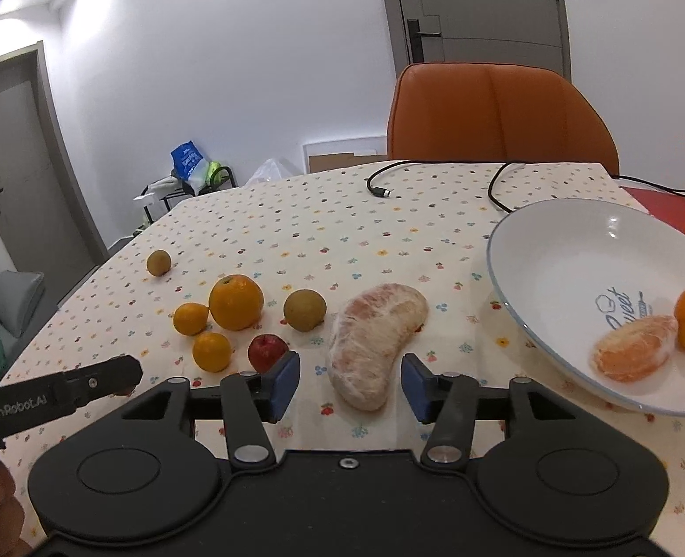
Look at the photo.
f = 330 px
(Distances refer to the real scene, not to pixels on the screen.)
Going straight from the spot at pixel [410, 253] to the spot at pixel [573, 245] covers 0.13 metres.
The spot at pixel [72, 237] and the spot at pixel [484, 167] differ in depth, and the closer of them is the spot at pixel [484, 167].
In camera coordinates, the spot at pixel [410, 253] has a depth of 0.26 metres.
The distance of the spot at pixel [107, 126] from the spot at pixel [495, 406] is about 2.67 metres.
The camera is separated from the spot at pixel [107, 126] by 1.75 metres.
The straight-line distance between the spot at pixel [587, 93] and the spot at pixel [484, 167] is 1.27 metres.
The z-distance from the camera to the spot at pixel [573, 245] is 0.21 metres.
